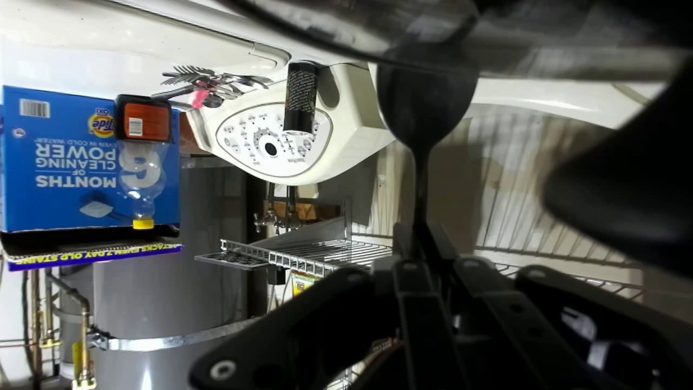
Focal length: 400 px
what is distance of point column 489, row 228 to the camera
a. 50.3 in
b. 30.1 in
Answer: b
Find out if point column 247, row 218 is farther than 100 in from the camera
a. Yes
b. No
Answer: b
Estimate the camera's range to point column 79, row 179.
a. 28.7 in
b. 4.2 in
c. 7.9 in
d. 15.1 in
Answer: a
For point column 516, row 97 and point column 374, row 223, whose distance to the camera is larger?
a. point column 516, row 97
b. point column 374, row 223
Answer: b
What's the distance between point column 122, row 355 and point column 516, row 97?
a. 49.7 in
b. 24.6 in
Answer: a
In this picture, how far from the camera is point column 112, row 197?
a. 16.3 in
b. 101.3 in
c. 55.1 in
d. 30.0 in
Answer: d
